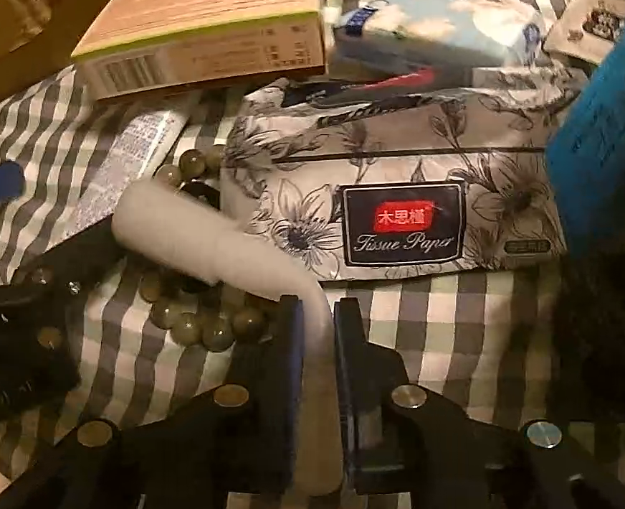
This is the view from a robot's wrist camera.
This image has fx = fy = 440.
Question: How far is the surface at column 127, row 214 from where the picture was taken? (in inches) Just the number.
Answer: 5.4

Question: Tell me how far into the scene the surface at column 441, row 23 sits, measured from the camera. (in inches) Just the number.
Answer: 5.3

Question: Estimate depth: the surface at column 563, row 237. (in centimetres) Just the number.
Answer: 12.7

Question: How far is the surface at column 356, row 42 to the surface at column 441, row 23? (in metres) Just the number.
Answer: 0.033

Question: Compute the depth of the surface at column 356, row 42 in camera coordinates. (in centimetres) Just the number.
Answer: 14.9

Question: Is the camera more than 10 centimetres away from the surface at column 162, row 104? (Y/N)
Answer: Y.

